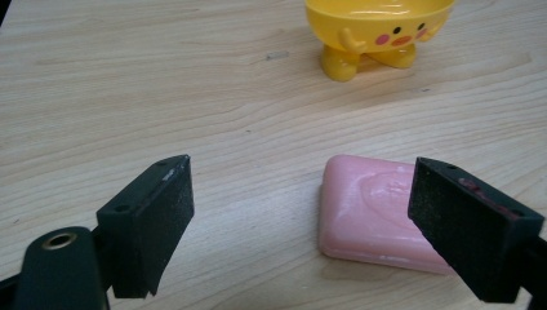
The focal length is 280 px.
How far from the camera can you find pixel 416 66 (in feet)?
0.834

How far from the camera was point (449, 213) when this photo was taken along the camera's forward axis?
2.98 inches

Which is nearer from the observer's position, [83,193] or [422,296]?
[422,296]

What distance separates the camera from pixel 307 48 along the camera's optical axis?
0.262m

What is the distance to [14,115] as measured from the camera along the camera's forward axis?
0.195 m

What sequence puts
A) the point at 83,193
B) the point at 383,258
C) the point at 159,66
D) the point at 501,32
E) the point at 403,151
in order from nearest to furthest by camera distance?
the point at 383,258 < the point at 83,193 < the point at 403,151 < the point at 159,66 < the point at 501,32

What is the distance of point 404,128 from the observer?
20.8 centimetres

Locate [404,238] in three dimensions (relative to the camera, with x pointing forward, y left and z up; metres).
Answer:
(0.130, -0.061, -0.039)

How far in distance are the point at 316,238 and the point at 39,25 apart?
31.5cm

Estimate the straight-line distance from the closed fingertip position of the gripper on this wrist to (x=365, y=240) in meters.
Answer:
0.050

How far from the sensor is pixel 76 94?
210 millimetres

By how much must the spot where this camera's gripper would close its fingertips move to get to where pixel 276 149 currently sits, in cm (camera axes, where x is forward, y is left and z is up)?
(7.7, 0.8, 1.2)

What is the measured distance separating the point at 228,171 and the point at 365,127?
10.5cm

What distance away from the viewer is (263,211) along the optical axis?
0.164 meters

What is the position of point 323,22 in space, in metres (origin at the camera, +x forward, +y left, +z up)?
(0.200, -0.035, 0.095)

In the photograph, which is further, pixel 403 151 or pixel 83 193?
pixel 403 151

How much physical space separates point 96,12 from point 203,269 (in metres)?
0.283

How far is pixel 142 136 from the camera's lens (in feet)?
0.626

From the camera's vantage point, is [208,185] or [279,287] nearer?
[279,287]

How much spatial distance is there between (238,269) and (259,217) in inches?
1.20

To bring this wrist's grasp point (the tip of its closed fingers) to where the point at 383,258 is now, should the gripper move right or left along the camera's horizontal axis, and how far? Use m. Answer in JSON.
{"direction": "right", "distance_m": 0.044}

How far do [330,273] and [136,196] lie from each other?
11.2cm

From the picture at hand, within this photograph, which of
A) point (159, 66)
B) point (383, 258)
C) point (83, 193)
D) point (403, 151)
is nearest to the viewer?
point (383, 258)

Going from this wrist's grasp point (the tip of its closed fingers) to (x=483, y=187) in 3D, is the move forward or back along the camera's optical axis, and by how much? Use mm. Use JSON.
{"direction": "back", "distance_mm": 42}

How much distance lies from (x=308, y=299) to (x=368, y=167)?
7.4 cm

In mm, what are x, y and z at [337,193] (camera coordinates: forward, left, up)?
(142, -32, -19)

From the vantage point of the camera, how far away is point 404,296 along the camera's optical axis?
0.141m
